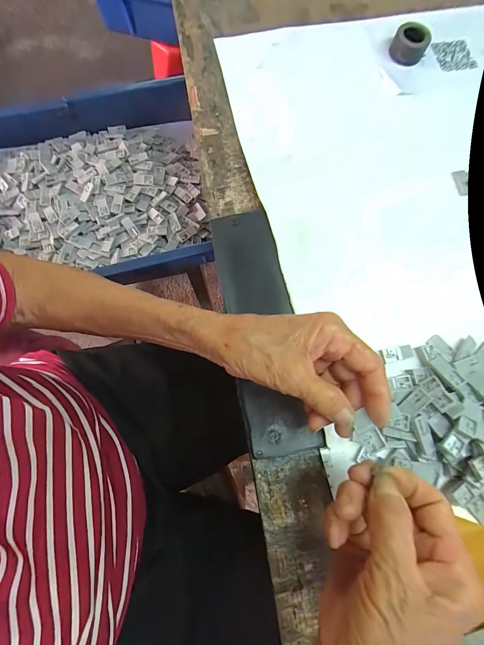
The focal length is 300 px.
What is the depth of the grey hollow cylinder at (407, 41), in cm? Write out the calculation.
Opposite edges: (420, 23), (399, 64)
Physical size ≈ 5.0 cm
Size in pixels = √((420 - 399)² + (64 - 23)²) = 46 px
Distance = focal length × physical size / size in pixels = 300 × 5.0 / 46 = 32.6 cm
